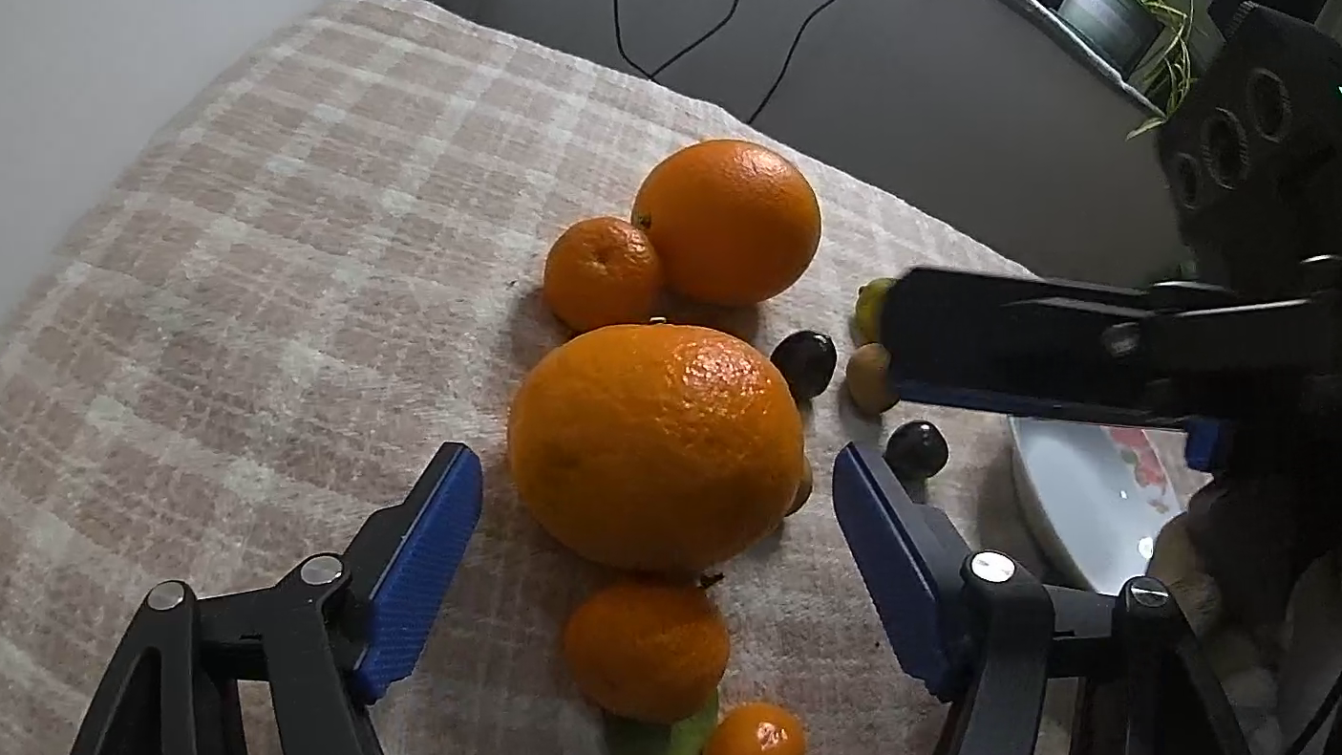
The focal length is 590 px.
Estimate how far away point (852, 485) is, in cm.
10.5
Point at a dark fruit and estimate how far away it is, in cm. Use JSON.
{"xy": [806, 355], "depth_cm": 21.1}
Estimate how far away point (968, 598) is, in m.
0.067
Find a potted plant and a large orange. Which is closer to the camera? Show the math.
Potted plant: pixel (1119, 7), depth ≈ 53.3 cm
Large orange: pixel (727, 214), depth ≈ 20.0 cm
Depths: 20.0 < 53.3
Answer: large orange
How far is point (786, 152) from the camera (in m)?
0.365
